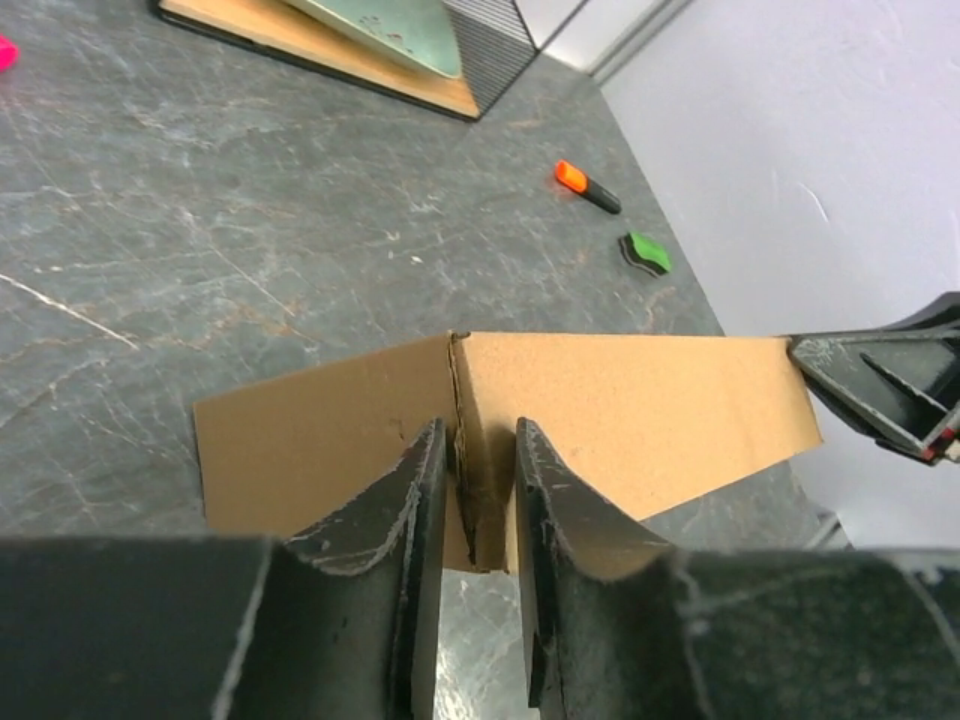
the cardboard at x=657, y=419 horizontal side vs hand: right
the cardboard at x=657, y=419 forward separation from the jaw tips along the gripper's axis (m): 0.032
